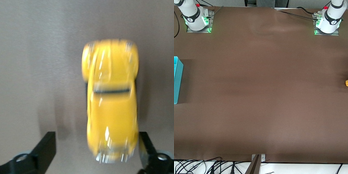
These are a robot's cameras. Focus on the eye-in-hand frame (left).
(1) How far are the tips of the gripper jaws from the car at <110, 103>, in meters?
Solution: About 0.063m.
